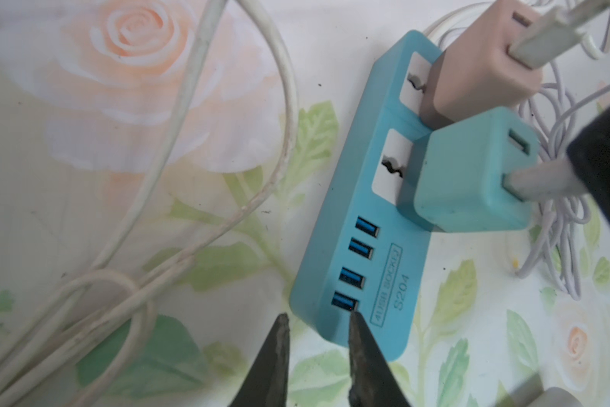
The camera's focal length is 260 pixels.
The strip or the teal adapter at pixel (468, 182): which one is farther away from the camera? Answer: the strip
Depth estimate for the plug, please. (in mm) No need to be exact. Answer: 83 millimetres
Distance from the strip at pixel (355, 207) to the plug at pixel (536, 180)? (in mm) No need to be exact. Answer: 64 millimetres
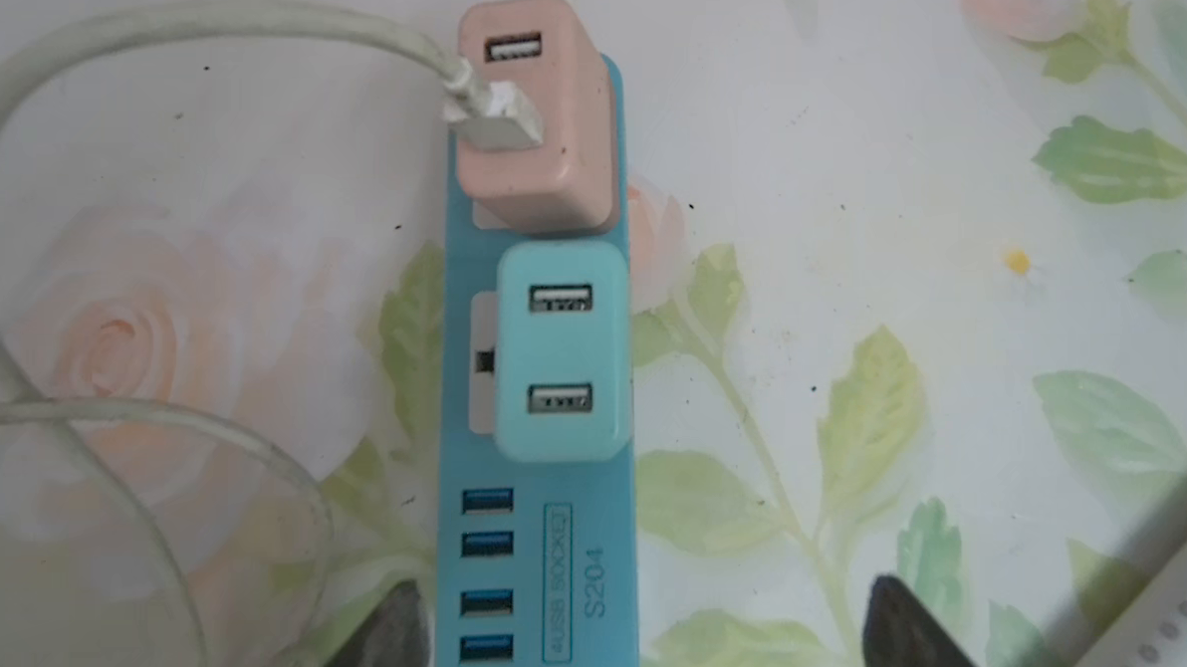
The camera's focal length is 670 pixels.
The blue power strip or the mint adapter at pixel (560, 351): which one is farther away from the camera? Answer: the blue power strip
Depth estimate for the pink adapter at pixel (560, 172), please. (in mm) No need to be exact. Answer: 135 millimetres
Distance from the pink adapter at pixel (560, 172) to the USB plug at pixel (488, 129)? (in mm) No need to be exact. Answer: 17 millimetres
